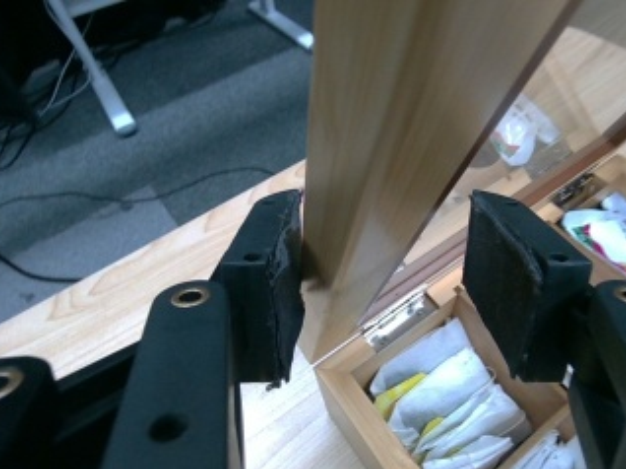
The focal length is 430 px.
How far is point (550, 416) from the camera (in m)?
0.188
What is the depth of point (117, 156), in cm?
138.4
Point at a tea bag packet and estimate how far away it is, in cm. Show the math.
Position in the image: (447, 389)
Edge pixels: (424, 380), (449, 410)
Apparent size = sqrt((449 - 424)^2 + (410 - 380)^2) = 39 px
True size ≈ 2.0 cm
Distance from the camera = focal length * true size / apparent size = 430 * 2.0 / 39 = 22.1 cm
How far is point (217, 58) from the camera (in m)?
1.724
